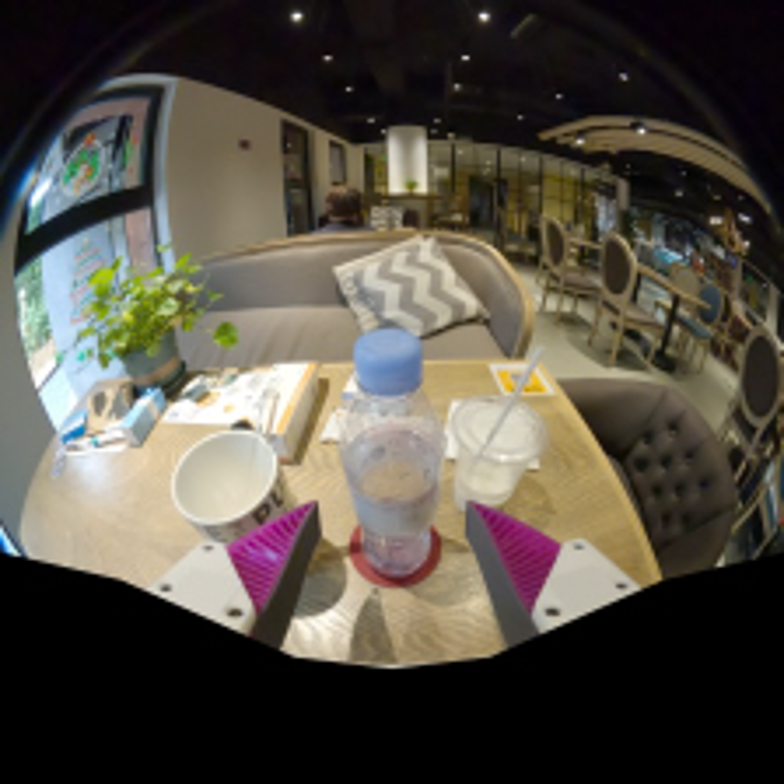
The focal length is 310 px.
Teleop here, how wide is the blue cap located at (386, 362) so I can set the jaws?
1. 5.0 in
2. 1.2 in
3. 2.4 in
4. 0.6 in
2. 1.2 in
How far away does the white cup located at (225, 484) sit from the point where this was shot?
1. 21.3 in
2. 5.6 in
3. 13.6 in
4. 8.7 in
4. 8.7 in
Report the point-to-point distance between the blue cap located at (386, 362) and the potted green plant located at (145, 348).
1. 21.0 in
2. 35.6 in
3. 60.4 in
1. 21.0 in
